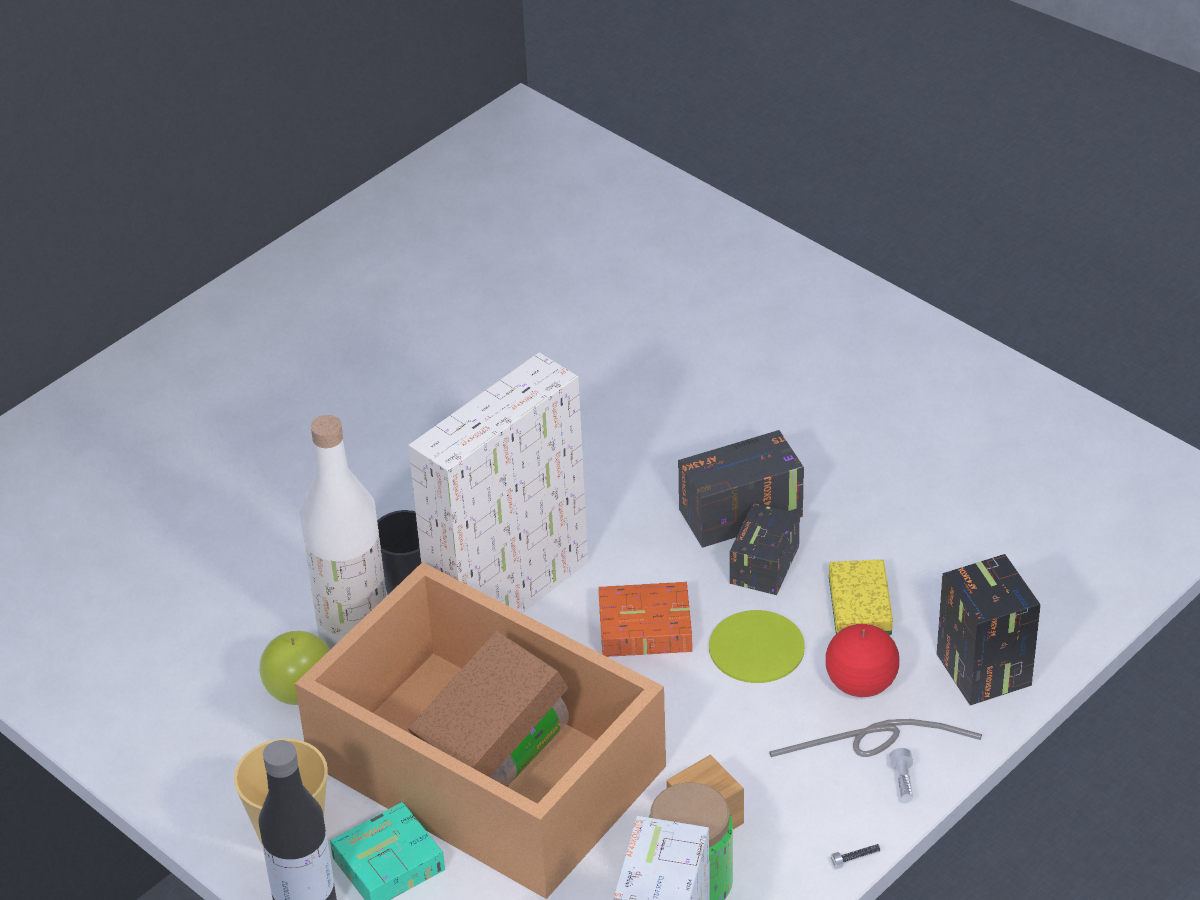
Input: Estimate the camera's range to the box at (x=506, y=486). Answer in feet. Return JSON.
Output: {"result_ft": 9.2}
Input: How far is the surface at (x=637, y=621) from the box at (x=506, y=486)? Answer in feet. Return JSON.
Output: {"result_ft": 0.7}
Input: Estimate, in the real 3D scene, the distance from the surface at (x=205, y=701) to the surface at (x=391, y=714). Answer in feet. Return JSON.
Output: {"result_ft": 0.6}
Input: the depth at the surface at (x=391, y=714)? Answer in feet. Return JSON.
Output: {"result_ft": 9.3}
Input: Quick one: depth of the surface at (x=637, y=621)? Answer in feet. Return JSON.
Output: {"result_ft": 9.5}
Input: need distance the surface at (x=852, y=587) to the surface at (x=369, y=661)
Answer in feet. Return JSON.
Output: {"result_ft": 1.7}
Input: How much distance separates the camera from the surface at (x=281, y=523)? Answer in feet. Return JSON.
Output: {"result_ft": 10.0}
Input: The surface at (x=852, y=587) is how far from the camera? Answer in feet. Return JSON.
Output: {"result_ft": 9.6}
